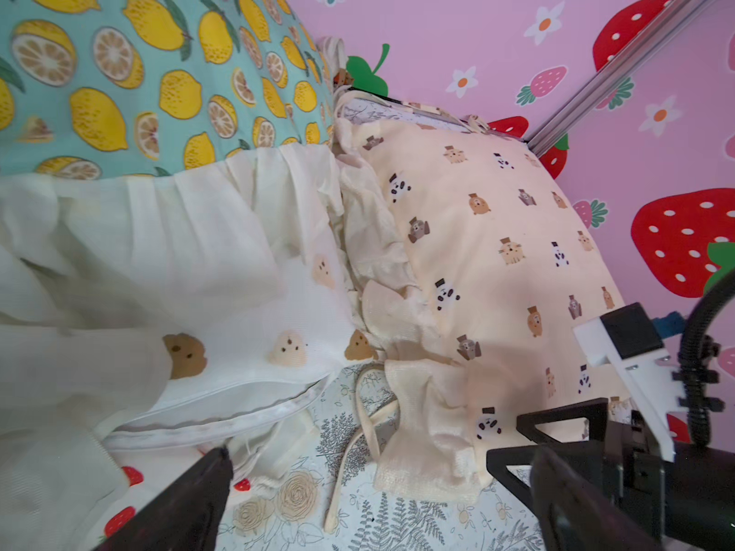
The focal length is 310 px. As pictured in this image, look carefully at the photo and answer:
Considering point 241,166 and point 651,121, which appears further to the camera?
point 651,121

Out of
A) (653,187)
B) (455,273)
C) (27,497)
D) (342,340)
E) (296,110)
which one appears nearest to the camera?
(27,497)

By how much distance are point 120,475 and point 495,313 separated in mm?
332

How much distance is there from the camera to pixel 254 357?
0.819ft

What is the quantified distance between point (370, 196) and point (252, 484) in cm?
29.3

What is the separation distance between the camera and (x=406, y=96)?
0.608 meters

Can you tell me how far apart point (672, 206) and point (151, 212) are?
748mm

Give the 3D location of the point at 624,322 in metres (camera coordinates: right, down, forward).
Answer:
(0.178, 0.030, 0.202)

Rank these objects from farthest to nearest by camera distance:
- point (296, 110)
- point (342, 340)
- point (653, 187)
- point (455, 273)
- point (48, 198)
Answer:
point (653, 187), point (455, 273), point (342, 340), point (296, 110), point (48, 198)

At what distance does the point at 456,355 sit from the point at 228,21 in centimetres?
31.6

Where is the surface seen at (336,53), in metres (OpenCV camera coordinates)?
(-0.047, -0.329, 0.502)

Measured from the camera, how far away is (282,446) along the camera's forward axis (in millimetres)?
293

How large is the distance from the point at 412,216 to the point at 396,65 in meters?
0.331

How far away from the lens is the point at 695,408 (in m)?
0.183

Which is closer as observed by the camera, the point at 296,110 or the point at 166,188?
the point at 166,188

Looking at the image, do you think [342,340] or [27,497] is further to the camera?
[342,340]

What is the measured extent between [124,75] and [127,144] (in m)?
0.027

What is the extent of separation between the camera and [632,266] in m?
0.575

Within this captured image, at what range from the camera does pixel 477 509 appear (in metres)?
0.344

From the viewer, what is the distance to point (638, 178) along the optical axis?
22.36 inches

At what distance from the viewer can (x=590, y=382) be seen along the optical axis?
352 millimetres

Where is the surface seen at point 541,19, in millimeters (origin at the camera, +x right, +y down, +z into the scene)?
(290, -397, 508)

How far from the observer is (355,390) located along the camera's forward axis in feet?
1.147
